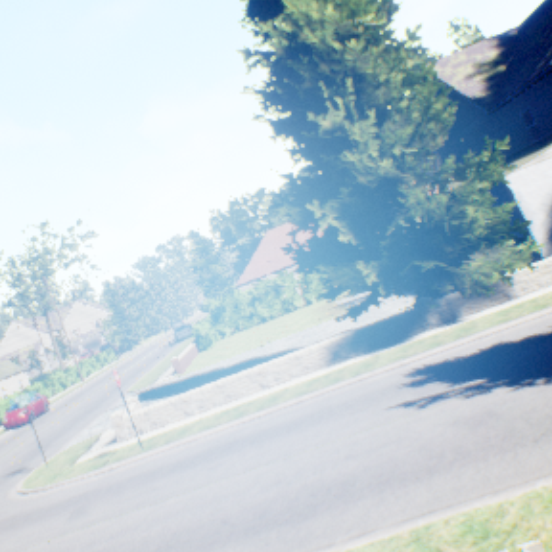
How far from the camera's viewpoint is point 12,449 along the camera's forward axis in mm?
27881

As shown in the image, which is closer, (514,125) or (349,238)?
(349,238)

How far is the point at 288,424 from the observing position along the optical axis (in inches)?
569

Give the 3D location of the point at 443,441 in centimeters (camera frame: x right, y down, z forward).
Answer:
(240, 249, 1015)

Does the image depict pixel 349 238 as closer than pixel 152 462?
No

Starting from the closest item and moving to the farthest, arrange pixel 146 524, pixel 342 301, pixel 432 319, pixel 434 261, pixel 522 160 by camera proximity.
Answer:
1. pixel 146 524
2. pixel 434 261
3. pixel 432 319
4. pixel 522 160
5. pixel 342 301

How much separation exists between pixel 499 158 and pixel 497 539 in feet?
49.0

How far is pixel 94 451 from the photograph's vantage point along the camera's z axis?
1905 centimetres

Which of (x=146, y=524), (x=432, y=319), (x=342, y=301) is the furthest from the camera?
(x=342, y=301)

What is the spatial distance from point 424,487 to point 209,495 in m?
4.17

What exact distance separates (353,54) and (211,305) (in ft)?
105

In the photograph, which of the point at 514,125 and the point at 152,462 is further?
the point at 514,125

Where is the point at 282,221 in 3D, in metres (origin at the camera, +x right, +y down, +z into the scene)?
(0.22, -6.69, 75.70)

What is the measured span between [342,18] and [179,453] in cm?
1355

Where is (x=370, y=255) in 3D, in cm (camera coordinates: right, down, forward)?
(275, -66, 2024)

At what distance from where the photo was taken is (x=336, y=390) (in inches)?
644

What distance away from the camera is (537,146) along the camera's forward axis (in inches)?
1091

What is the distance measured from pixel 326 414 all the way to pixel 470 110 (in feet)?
87.5

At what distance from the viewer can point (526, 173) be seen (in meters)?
23.3

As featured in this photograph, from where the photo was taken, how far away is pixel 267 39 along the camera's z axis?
2110cm

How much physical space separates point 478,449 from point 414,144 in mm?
12469

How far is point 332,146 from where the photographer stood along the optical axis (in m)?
19.7

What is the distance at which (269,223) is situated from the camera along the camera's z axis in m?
75.9
